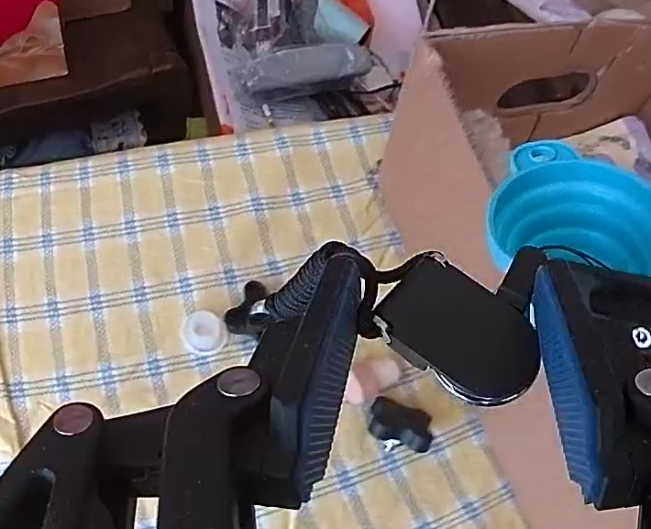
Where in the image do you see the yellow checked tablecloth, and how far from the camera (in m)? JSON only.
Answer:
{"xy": [38, 257], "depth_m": 0.335}

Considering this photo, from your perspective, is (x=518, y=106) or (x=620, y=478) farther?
(x=518, y=106)

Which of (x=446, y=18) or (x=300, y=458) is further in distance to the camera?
(x=446, y=18)

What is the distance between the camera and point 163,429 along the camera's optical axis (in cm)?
8.4

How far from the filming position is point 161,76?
0.652 meters

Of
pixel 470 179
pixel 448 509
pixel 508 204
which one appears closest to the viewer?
pixel 508 204

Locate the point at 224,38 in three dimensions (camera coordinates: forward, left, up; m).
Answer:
(0.630, 0.128, 0.260)

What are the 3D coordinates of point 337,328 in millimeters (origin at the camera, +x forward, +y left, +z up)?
(100, -2, -11)

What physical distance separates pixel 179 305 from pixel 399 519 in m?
0.178

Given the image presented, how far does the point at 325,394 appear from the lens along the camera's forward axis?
0.296 feet

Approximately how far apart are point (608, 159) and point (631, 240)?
0.280 m

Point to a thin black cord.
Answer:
(293,294)

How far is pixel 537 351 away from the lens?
0.110 m

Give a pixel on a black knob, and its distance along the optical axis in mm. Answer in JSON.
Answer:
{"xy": [243, 316], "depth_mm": 334}

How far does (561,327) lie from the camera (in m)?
0.093

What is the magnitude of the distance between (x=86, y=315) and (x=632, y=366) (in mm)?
315

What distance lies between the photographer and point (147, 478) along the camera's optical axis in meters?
0.079

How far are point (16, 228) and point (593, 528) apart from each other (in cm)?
37.3

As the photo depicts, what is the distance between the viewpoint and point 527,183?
0.177m

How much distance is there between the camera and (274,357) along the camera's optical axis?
93 millimetres
